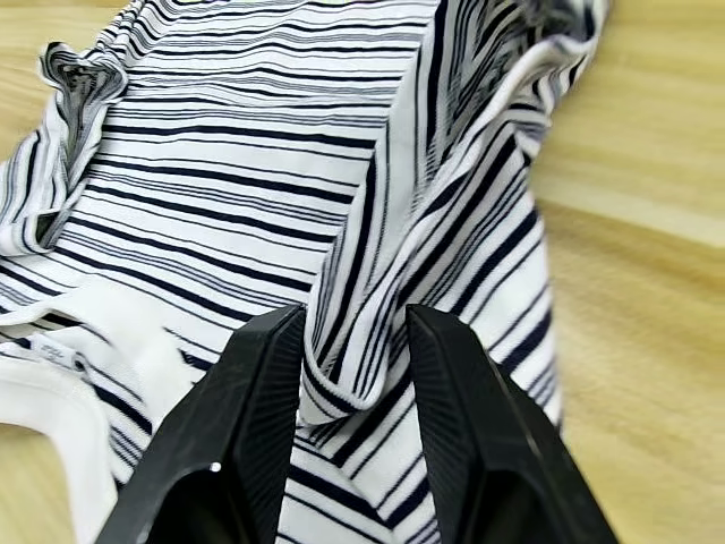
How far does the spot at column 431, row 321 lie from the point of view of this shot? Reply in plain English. 86mm from the camera.
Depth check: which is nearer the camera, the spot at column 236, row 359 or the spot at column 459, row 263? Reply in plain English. Looks like the spot at column 236, row 359.
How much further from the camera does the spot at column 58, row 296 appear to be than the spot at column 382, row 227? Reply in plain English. About 48mm.
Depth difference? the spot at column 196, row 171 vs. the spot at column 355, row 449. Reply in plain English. That's about 72mm.
